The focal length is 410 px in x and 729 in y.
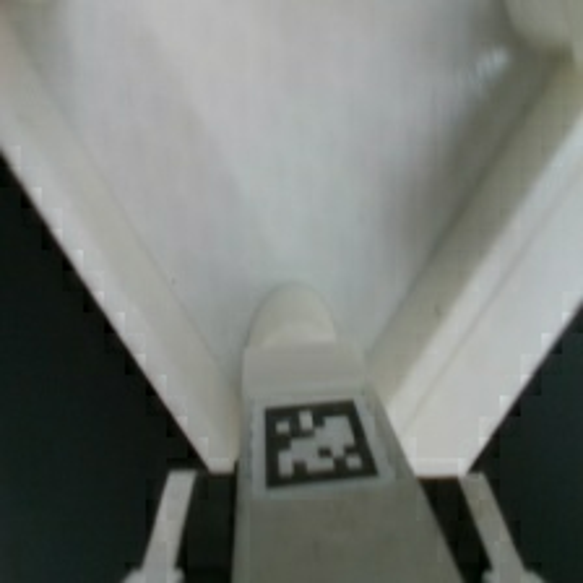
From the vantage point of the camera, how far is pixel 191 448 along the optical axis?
0.504 feet

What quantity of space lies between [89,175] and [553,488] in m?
0.19

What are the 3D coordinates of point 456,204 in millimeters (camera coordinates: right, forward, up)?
(58, 148, 17)

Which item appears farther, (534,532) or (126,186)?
(534,532)

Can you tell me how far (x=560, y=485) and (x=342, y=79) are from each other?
129 millimetres

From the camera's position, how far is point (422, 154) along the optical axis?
14.4cm

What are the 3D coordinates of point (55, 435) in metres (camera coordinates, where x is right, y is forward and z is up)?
(-0.086, 0.148, -0.030)

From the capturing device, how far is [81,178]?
12.4 cm

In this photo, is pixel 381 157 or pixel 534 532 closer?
pixel 381 157

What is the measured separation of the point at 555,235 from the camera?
0.12 metres

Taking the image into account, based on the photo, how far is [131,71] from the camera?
0.13 m

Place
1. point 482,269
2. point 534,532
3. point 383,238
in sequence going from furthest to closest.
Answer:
point 534,532 → point 383,238 → point 482,269

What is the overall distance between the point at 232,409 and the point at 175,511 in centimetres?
6.6

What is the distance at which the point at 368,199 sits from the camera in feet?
0.47

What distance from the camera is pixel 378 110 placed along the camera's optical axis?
141 millimetres

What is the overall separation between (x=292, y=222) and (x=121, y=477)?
3.26 inches

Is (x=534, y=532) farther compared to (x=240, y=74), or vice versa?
(x=534, y=532)

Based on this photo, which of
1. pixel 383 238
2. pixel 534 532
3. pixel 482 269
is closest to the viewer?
pixel 482 269

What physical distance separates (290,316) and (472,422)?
0.200 ft

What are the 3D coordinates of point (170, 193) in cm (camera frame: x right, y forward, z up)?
(-4.2, 13.9, 1.8)

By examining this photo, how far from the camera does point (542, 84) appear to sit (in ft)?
0.47

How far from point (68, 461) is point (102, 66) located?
0.264 ft

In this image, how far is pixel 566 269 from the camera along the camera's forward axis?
126 mm
